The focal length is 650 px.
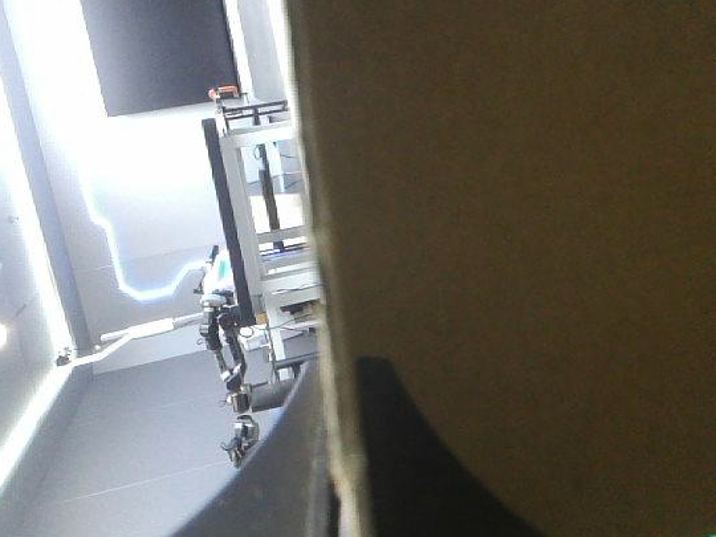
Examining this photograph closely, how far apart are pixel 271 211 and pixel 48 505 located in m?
1.873

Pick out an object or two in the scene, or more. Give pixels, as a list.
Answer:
- board (552, 215)

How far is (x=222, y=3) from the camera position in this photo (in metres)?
3.841

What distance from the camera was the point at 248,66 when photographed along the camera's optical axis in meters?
3.779

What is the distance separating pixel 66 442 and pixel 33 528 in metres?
0.729

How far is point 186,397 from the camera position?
4.267 meters

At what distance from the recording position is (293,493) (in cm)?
7.7

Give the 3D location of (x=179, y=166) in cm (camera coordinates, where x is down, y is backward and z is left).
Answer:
(-68.9, -437.6, 120.1)

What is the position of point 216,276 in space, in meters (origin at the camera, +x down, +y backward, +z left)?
(0.028, -2.352, 0.507)

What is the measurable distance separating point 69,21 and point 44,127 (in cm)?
70.7

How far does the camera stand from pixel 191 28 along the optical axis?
3.867 metres

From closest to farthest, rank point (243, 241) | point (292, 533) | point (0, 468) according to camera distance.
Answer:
point (292, 533) → point (243, 241) → point (0, 468)

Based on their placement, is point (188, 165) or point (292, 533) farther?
point (188, 165)

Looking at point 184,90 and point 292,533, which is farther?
point 184,90

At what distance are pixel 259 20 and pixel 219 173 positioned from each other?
6.339ft

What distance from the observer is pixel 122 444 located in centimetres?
383.1

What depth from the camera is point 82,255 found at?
453.0 centimetres

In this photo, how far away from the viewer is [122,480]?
138.69 inches
